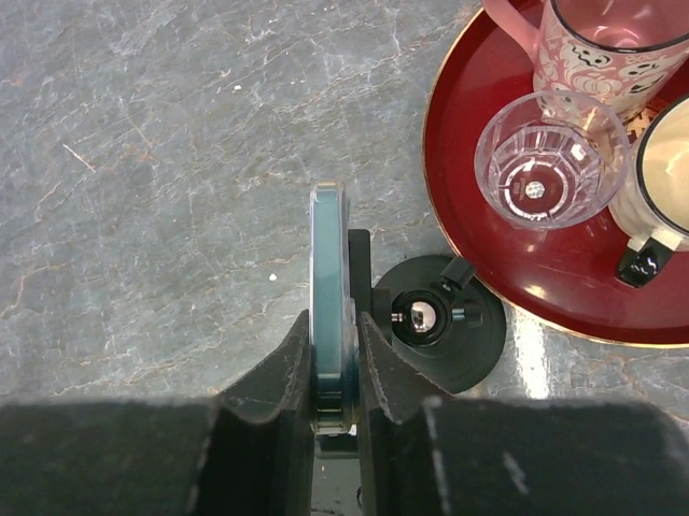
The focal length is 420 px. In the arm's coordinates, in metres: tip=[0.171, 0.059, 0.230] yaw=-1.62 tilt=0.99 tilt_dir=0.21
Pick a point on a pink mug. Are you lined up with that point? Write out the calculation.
Pink mug: pixel (614, 51)
Going straight down, the gripper lands at: (393, 308)
Offset right in the picture ≈ 0.113 m
Offset up in the picture ≈ 0.131 m
Picture right, in the arm's axes = (cos(yaw), sin(yaw)) = (cos(-1.62), sin(-1.62)) = (-0.049, -0.999)
Picture up, in the arm's axes = (-sin(yaw), cos(yaw)) = (0.999, -0.049)
Move = offset right × picture right + offset up × picture up = 0.113 × (-0.049, -0.999) + 0.131 × (0.999, -0.049) = (0.125, -0.119) m
Target = tip + move = (0.171, 0.059) + (0.125, -0.119) = (0.296, -0.060) m
Distance to move = √(0.125² + (-0.119)²) = 0.173 m
Lined up (within 0.02 m)? 0.173 ≥ 0.02, so no
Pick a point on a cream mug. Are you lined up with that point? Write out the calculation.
Cream mug: pixel (649, 209)
Going straight down, the gripper lands at: (393, 308)
Offset right in the picture ≈ 0.133 m
Offset up in the picture ≈ 0.054 m
Picture right, in the arm's axes = (cos(yaw), sin(yaw)) = (cos(-1.62), sin(-1.62)) = (-0.049, -0.999)
Picture up, in the arm's axes = (-sin(yaw), cos(yaw)) = (0.999, -0.049)
Move = offset right × picture right + offset up × picture up = 0.133 × (-0.049, -0.999) + 0.054 × (0.999, -0.049) = (0.047, -0.136) m
Target = tip + move = (0.171, 0.059) + (0.047, -0.136) = (0.218, -0.077) m
Distance to move = √(0.047² + (-0.136)²) = 0.144 m
Lined up (within 0.02 m)? 0.144 ≥ 0.02, so no
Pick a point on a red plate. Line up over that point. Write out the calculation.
Red plate: pixel (556, 274)
Going straight down, the gripper lands at: (393, 308)
Offset right in the picture ≈ 0.094 m
Offset up in the picture ≈ 0.021 m
Picture right, in the arm's axes = (cos(yaw), sin(yaw)) = (cos(-1.62), sin(-1.62)) = (-0.049, -0.999)
Picture up, in the arm's axes = (-sin(yaw), cos(yaw)) = (0.999, -0.049)
Move = offset right × picture right + offset up × picture up = 0.094 × (-0.049, -0.999) + 0.021 × (0.999, -0.049) = (0.016, -0.095) m
Target = tip + move = (0.171, 0.059) + (0.016, -0.095) = (0.187, -0.036) m
Distance to move = √(0.016² + (-0.095)²) = 0.096 m
Lined up to begin with (within 0.02 m)? 0.096 ≥ 0.02, so no
